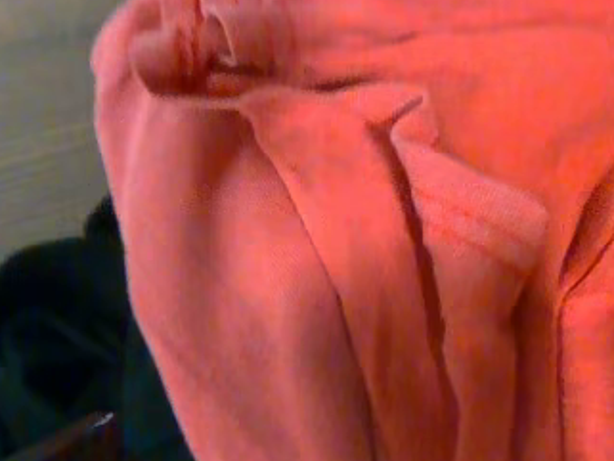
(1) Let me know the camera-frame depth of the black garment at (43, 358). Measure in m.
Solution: 0.171
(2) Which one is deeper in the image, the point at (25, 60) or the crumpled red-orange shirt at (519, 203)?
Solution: point at (25, 60)
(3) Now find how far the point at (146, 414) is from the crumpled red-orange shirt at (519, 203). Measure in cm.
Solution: 9.9
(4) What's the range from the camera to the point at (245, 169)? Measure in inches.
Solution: 6.0
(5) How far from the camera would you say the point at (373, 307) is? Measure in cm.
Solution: 13.1
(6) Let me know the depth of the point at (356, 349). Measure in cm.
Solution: 13.0
